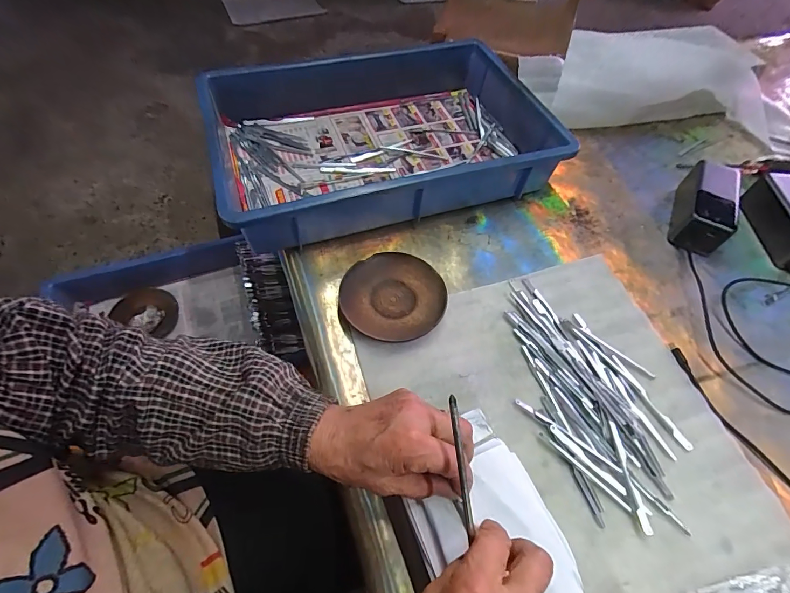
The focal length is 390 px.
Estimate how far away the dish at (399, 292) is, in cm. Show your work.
Endpoints: (338, 297), (448, 297)
Physical size ~ 12.1 cm
Size in pixels = 448 - 338 = 110 px
Distance from the camera = focal length * physical size / size in pixels = 390 * 12.1 / 110 = 42.9 cm
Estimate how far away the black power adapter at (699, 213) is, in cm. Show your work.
Endpoints: (703, 160), (704, 256)
Physical size ~ 12.6 cm
Size in pixels = sqrt((704 - 703)**2 + (256 - 160)**2) = 96 px
Distance from the camera = focal length * physical size / size in pixels = 390 * 12.6 / 96 = 51.2 cm
